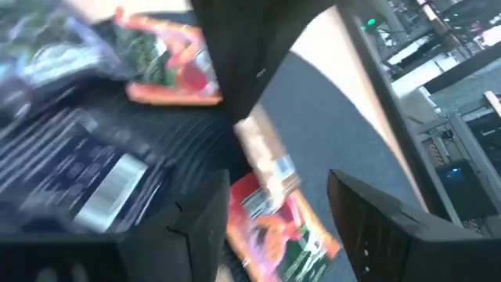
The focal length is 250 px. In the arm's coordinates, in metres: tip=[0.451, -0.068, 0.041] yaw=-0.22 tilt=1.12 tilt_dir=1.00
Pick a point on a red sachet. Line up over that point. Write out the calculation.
Red sachet: pixel (286, 231)
Going straight down, the gripper lands at: (225, 212)
Error right in the image ≈ 0.043 m
Error up in the image ≈ -0.002 m
Image right, in the arm's axes = (cos(yaw), sin(yaw)) = (cos(-0.22), sin(-0.22)) = (0.976, -0.218)
Image up, in the arm's axes = (-sin(yaw), cos(yaw)) = (0.218, 0.976)
Move = error right × image right + error up × image up = 0.043 × (0.976, -0.218) + (-0.002) × (0.218, 0.976) = (0.042, -0.011) m
Target = tip + move = (0.451, -0.068) + (0.042, -0.011) = (0.493, -0.079) m
Distance to move = √(0.042² + (-0.011)²) = 0.043 m
Already lined up (within 0.02 m)? 0.043 ≥ 0.02, so no
